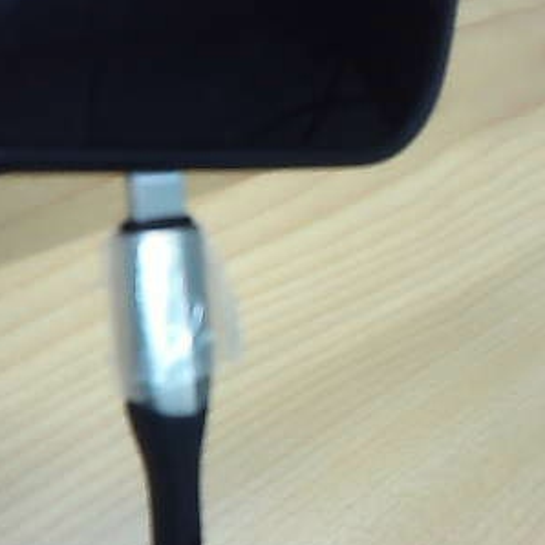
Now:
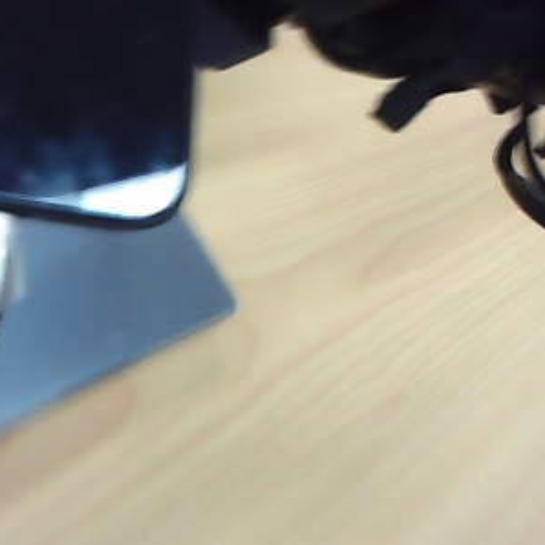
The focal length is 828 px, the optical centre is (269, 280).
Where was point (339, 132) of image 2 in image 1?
out of view
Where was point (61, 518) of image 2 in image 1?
[233, 243]
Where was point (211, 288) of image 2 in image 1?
hidden
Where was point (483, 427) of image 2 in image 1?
out of view
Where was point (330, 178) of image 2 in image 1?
out of view
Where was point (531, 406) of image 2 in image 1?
out of view
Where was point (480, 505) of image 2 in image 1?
out of view
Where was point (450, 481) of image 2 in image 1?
out of view
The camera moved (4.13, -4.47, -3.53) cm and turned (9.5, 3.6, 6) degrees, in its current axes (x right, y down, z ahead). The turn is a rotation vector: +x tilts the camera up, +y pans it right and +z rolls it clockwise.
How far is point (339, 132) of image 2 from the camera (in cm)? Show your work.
Match in image 1: out of view, so can't triangulate
Estimated depth: about 44.9 cm
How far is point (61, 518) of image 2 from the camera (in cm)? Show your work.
Match in image 1: (233, 243)
Lens distortion: small
Corrected for the turn = (233, 243) rotated by (-9.5, -3.6, -6) degrees = (184, 388)
Shift in y = 388 - 518 = -130 px
Pixels from centre = 388 - 280 = 108 px
Depth = (focal length * move down - pixels from centre * move ahead) / shift = (828 * (-4.47) - 108 * (-3.53)) / (-130) = (-3701.16 - (-381.24)) / (-130) = -3319.92 / (-130) = 25.5 cm
